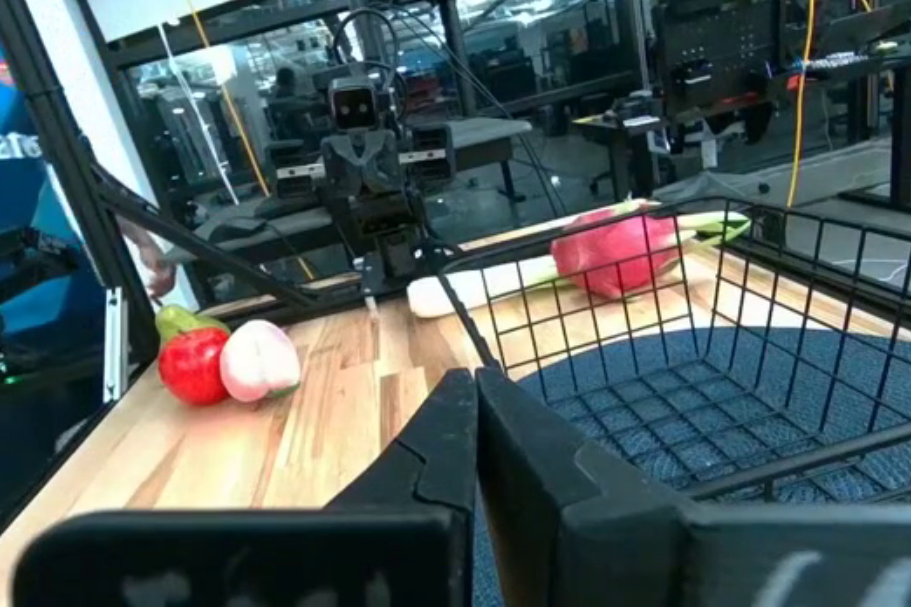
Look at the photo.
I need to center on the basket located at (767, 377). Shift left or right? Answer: The basket located at (767, 377) is positioned to the gripper's right.
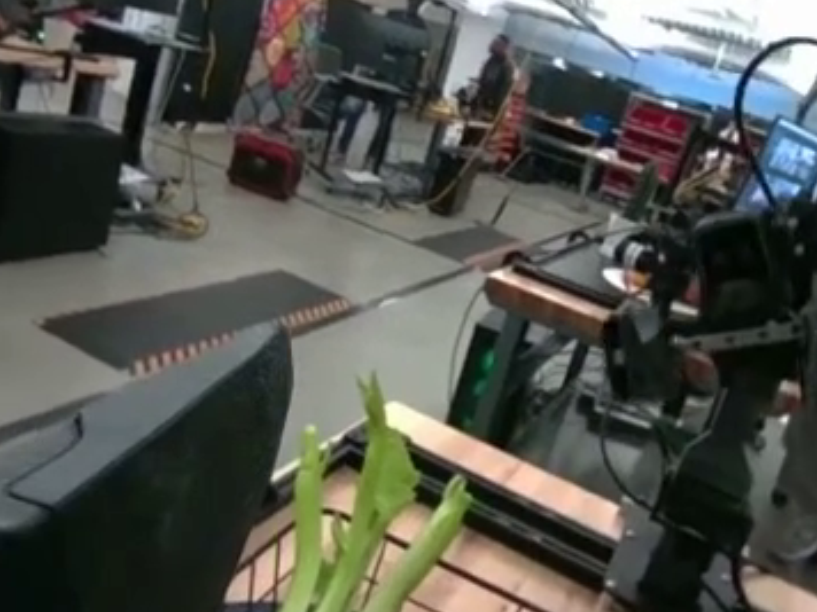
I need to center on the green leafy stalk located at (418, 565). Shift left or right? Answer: The green leafy stalk located at (418, 565) is positioned to the gripper's left.
